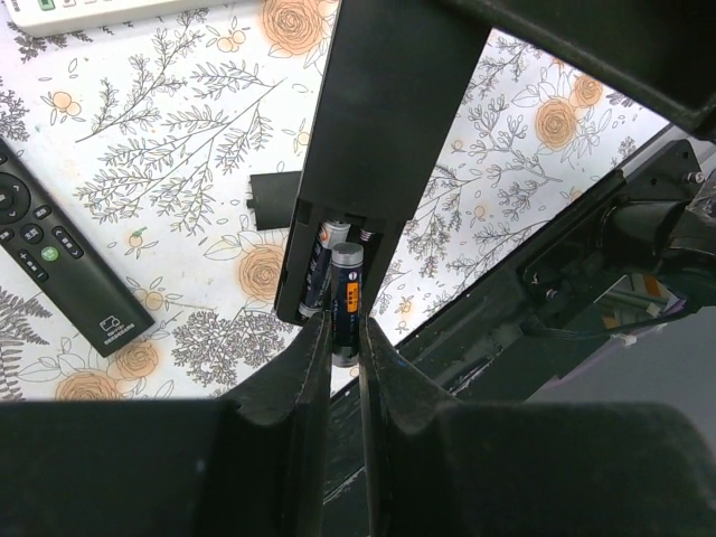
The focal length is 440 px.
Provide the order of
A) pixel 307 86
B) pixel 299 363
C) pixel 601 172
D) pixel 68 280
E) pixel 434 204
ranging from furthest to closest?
pixel 601 172
pixel 434 204
pixel 307 86
pixel 68 280
pixel 299 363

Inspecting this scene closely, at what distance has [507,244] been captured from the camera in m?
0.360

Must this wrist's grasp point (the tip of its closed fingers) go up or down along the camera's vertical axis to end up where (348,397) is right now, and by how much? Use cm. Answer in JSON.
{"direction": "down", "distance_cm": 8.1}

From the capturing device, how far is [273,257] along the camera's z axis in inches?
12.28

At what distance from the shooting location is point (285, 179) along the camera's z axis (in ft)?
0.988

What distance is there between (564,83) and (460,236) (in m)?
0.151

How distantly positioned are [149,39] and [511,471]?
1.044 ft

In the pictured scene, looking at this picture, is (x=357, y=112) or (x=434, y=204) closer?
(x=357, y=112)

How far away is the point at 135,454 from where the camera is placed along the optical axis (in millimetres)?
32

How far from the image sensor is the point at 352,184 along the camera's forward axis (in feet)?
0.427

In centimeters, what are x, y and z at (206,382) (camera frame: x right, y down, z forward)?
(-10.2, 7.8, 31.4)

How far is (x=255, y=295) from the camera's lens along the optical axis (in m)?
0.313

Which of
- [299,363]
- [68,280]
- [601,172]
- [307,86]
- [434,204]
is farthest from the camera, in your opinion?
[601,172]

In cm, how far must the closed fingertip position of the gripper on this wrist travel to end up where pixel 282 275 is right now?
3.0

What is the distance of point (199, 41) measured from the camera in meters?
0.278

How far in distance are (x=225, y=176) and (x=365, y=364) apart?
229 mm

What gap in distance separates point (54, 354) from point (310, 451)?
0.279 meters

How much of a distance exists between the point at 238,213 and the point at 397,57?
212 millimetres

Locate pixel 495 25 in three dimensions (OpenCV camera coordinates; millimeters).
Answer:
(33, -56, 99)

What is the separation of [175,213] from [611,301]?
1.225 feet

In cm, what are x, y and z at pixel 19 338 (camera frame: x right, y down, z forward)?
(-21.2, 4.2, 27.8)

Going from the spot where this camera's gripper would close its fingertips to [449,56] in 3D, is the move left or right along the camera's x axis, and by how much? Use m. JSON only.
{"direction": "right", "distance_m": 0.026}

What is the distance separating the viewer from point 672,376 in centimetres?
43.4

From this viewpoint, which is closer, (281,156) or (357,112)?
(357,112)

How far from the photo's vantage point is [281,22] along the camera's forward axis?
0.289 m

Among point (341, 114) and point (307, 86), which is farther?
point (307, 86)

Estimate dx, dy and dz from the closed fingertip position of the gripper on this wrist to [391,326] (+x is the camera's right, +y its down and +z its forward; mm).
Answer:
(34, 24, 195)
